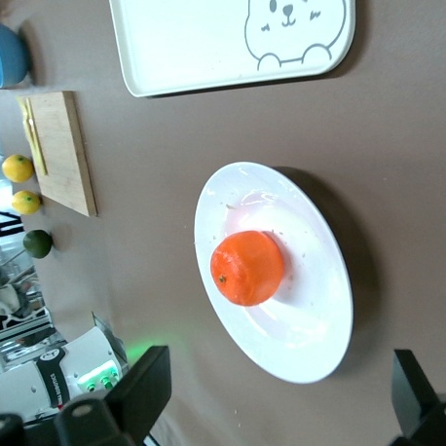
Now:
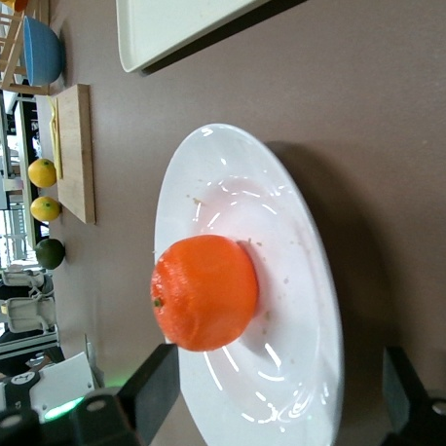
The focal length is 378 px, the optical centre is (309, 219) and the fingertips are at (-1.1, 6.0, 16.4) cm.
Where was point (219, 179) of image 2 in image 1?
[248, 192]
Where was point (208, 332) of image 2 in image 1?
[259, 293]
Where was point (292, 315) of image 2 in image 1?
[310, 276]
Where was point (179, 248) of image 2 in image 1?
[232, 243]
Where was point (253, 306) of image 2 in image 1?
[281, 273]
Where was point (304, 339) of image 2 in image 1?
[319, 290]
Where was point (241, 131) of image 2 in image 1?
[267, 168]
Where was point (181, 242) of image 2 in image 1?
[231, 239]
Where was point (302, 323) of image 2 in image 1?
[317, 281]
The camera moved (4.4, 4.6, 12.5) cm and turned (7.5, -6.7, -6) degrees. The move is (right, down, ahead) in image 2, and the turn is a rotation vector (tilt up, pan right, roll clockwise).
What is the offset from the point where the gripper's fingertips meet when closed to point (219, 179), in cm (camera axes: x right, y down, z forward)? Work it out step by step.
Same point in image 1: (248, 192)
Lens distortion: small
With the camera's turn undone = (248, 192) rotated by (-7.5, 6.7, 6) degrees = (293, 238)
Disparity in x = 293 - 219 = 74 px
Pixels from centre = 293 - 309 = -16 px
Depth = (focal length × move right - pixels from centre × move ahead) / disparity = (378 × 4.4 - (-16) × 12.5) / 74 = (1663.2 - (-200)) / 74 = 1863.2 / 74 = 25.2 cm
Right of the camera = (x - centre x) × depth / focal length = (219 - 309) × 25.2 / 378 = -6.0 cm
Down from the camera = (y - centre y) × depth / focal length = (179 - 219) × 25.2 / 378 = -2.7 cm
Offset = (right, down, depth) - fingertips = (-6.0, -2.7, 25.2) - (-1.1, 6.0, 16.4) = (-4.9, -8.7, 8.8) cm
Between the fingers? no
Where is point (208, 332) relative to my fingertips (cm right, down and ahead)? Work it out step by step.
Same point in image 1: (259, 293)
Lens distortion: small
With the camera's turn undone = (259, 293) rotated by (-7.5, 6.7, 6) degrees = (292, 341)
Disparity in x = 292 - 208 = 84 px
Pixels from centre = 292 - 309 = -17 px
Depth = (focal length × move right - pixels from centre × move ahead) / disparity = (378 × 4.4 - (-17) × 12.5) / 84 = (1663.2 - (-212.5)) / 84 = 1875.7 / 84 = 22.3 cm
Right of the camera = (x - centre x) × depth / focal length = (208 - 309) × 22.3 / 378 = -6.0 cm
Down from the camera = (y - centre y) × depth / focal length = (332 - 219) × 22.3 / 378 = 6.7 cm
Offset = (right, down, depth) - fingertips = (-6.0, 6.7, 22.3) - (-1.1, 6.0, 16.4) = (-4.9, 0.7, 5.9) cm
Between the fingers? no
